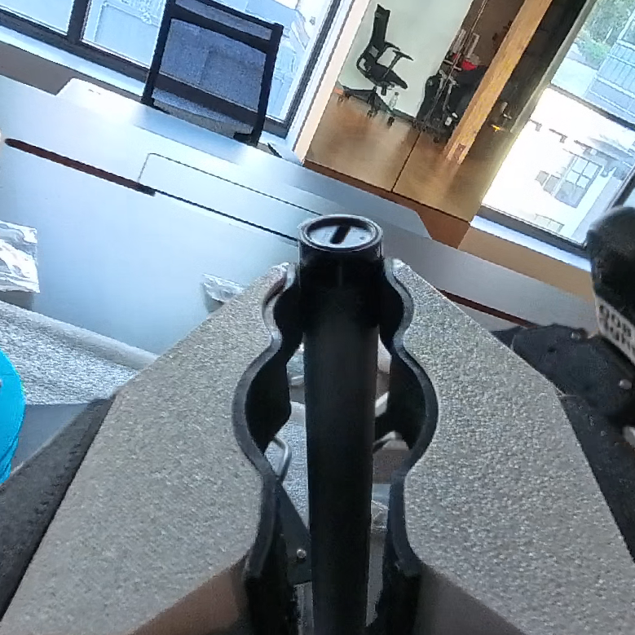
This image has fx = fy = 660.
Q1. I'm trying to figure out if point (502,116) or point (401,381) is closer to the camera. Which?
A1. That would be point (401,381).

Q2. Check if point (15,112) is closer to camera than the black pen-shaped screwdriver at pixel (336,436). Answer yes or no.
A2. No

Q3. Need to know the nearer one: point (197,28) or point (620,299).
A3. Point (620,299), it seems.

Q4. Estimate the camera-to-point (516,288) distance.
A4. About 86.3cm.

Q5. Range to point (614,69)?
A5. Roughly 374.2cm.

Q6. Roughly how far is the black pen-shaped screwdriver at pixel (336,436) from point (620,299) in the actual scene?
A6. Looks like 21.8cm.

